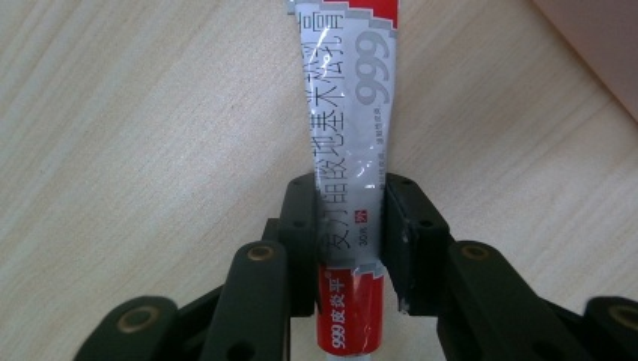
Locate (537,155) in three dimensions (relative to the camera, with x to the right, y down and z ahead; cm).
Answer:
(7.4, -0.9, 11.0)

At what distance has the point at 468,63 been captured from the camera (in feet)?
0.34

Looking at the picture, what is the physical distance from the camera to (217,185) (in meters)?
0.11

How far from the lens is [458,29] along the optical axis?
0.10 m

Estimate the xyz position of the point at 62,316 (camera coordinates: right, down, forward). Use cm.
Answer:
(-9.5, 5.0, 12.0)

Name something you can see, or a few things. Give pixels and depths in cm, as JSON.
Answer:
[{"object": "ointment tube", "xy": [346, 151], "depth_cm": 8.7}, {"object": "table", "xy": [136, 136], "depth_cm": 10.8}]

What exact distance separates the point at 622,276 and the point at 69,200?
0.654ft

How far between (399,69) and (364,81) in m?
0.03

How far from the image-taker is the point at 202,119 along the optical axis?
107mm

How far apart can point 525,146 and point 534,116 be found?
0.01 metres

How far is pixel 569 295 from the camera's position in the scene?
0.12 m

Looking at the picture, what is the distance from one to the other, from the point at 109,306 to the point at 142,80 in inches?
3.26

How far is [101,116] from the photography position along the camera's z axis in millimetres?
106

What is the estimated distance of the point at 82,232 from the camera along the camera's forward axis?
114 mm

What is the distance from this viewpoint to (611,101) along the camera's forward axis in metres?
0.11
